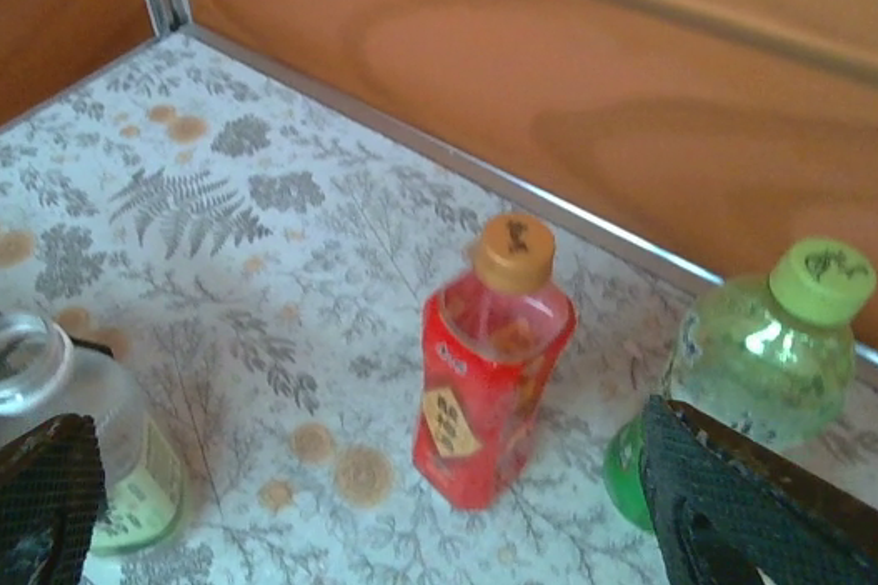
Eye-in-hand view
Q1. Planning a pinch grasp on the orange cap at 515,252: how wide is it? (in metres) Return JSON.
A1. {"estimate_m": 0.030}

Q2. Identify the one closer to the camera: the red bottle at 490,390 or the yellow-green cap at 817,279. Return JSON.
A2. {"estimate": "yellow-green cap"}

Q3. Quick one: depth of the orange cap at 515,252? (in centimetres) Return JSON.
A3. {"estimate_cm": 24.9}

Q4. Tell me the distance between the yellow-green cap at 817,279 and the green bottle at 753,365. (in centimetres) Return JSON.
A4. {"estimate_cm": 4.8}

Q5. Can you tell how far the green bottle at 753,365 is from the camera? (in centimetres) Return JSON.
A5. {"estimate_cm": 26.3}

